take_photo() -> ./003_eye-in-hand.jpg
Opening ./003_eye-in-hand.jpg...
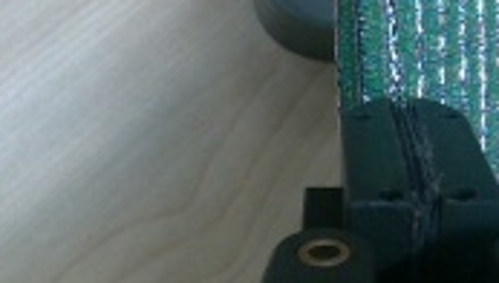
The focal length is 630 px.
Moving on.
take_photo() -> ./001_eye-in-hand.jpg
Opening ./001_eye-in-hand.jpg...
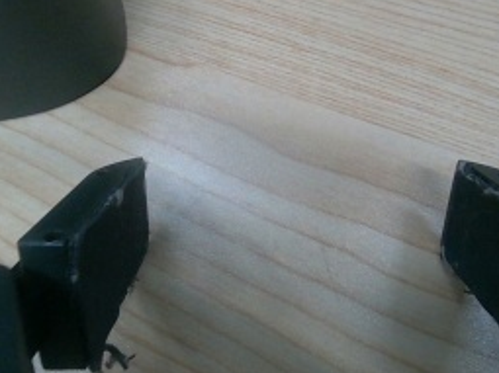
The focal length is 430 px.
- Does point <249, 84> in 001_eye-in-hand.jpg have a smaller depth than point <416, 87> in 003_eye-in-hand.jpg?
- Nope.
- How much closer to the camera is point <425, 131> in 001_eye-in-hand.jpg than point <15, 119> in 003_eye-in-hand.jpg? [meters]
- 0.071m.
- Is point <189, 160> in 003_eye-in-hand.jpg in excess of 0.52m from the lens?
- Nope.
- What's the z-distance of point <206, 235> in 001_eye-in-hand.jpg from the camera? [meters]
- Roughly 0.145m.
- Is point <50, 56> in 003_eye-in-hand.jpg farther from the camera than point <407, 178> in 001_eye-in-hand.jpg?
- Yep.
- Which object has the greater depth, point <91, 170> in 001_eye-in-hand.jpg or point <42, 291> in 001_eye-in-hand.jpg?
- Point <91, 170> in 001_eye-in-hand.jpg.
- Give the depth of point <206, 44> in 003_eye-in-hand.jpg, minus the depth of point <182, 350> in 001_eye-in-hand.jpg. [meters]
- 0.099m.
